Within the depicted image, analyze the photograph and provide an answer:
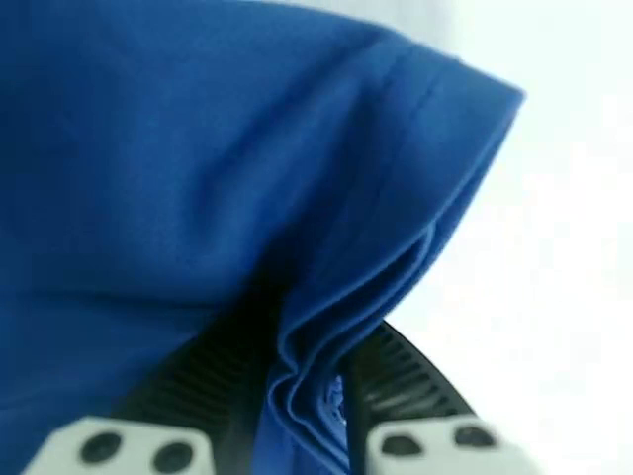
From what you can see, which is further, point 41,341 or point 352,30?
point 41,341

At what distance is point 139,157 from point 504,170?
84mm

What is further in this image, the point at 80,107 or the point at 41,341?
the point at 41,341

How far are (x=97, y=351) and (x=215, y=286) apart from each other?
0.041 m

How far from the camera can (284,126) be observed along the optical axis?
99mm

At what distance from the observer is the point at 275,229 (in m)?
0.111

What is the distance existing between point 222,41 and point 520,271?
92mm

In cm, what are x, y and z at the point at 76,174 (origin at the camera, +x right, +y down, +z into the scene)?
(-5.8, -1.5, 10.4)

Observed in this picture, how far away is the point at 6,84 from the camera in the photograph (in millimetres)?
96

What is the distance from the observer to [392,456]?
2.79 inches

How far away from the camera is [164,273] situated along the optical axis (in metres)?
0.113

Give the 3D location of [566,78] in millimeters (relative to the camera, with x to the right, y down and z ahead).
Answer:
(51, -34, 95)

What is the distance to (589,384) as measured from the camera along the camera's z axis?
0.444 feet

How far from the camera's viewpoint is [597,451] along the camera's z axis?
0.150m

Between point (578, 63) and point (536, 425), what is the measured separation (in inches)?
4.35

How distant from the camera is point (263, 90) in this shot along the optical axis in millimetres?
96

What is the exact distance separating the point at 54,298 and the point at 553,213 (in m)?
0.132

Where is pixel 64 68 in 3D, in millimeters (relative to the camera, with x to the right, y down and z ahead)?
(-55, -36, 95)

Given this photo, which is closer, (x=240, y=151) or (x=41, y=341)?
(x=240, y=151)

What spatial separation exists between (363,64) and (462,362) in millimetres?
90

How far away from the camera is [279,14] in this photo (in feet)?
0.297
